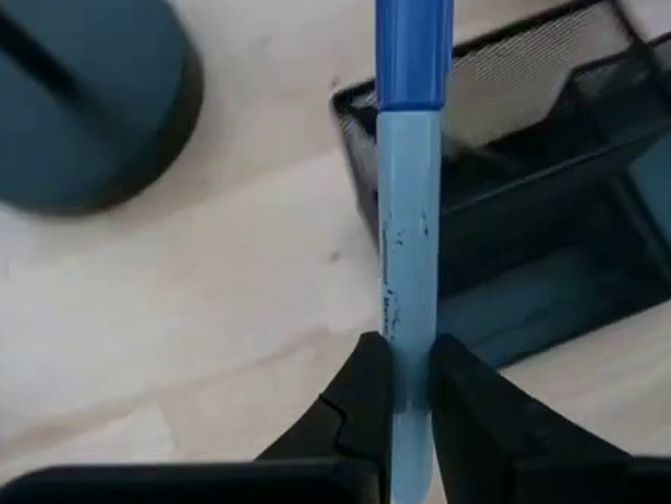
Checking: how far is the organizer at <599, 214> from my camera right now?
[a] 24.4 cm
[b] 12.3 cm
[c] 17.3 cm
a
How much distance lies between the blue pen at <409, 166> and the organizer at <599, 214>, point to point?
[a] 9.7 cm
[b] 19.6 cm
b
How far off is the spot at pixel <407, 352> from the spot at pixel <135, 454>?
[a] 20.2 cm
[b] 58.6 cm
[c] 11.9 cm
[d] 34.4 cm
a
